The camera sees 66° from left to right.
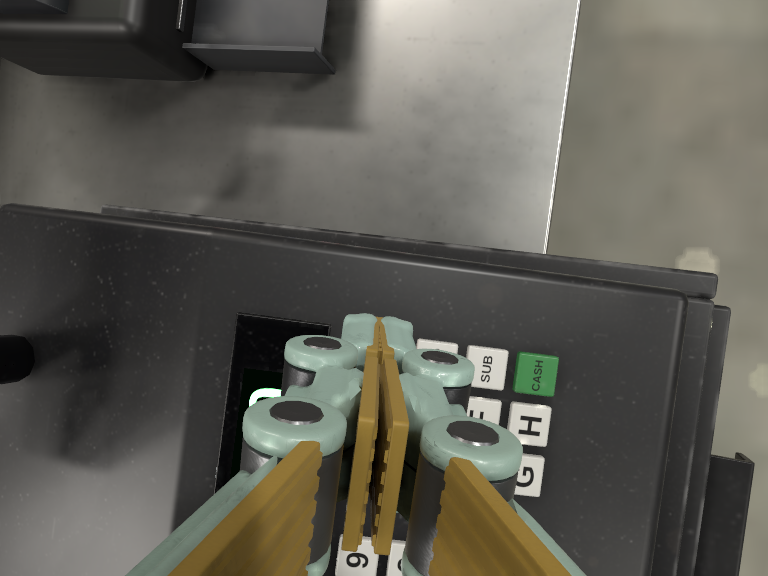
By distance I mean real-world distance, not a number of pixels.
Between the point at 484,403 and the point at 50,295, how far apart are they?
22.0cm

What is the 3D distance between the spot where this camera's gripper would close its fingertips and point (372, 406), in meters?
0.066

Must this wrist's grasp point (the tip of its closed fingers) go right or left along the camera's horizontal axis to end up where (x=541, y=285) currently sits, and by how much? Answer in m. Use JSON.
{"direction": "right", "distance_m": 0.078}

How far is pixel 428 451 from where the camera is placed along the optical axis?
118 mm

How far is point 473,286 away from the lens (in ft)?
0.915

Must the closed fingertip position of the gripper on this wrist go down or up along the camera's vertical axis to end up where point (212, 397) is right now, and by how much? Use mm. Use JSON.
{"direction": "down", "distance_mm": 21}

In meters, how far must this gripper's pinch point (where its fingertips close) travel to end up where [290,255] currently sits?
0.098

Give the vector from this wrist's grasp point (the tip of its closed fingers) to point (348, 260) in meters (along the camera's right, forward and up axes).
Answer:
(-0.013, 0.078, 0.043)

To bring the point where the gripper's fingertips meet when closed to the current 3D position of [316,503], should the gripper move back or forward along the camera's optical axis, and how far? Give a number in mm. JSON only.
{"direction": "back", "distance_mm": 84}

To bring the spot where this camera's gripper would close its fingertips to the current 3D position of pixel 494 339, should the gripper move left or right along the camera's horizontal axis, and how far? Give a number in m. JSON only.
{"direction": "right", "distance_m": 0.056}

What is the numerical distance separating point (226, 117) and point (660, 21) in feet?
3.488

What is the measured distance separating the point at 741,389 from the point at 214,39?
114.3cm

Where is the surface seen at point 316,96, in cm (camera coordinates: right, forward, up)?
(-5.4, 47.5, 15.4)

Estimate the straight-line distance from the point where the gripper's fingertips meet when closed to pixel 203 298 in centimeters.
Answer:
11.3

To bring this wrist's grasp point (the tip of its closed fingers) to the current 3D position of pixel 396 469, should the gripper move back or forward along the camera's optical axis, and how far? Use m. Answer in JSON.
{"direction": "back", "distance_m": 0.070}

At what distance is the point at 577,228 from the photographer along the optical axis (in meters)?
1.232

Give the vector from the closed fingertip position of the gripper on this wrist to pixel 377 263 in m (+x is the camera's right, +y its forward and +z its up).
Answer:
(0.000, 0.079, 0.041)

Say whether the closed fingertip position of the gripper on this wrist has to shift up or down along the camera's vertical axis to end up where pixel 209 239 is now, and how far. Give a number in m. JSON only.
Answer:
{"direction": "up", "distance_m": 0.052}

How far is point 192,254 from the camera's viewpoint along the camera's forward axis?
275 mm

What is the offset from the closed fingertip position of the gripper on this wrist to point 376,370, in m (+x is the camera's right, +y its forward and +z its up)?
(0.002, -0.041, 0.008)
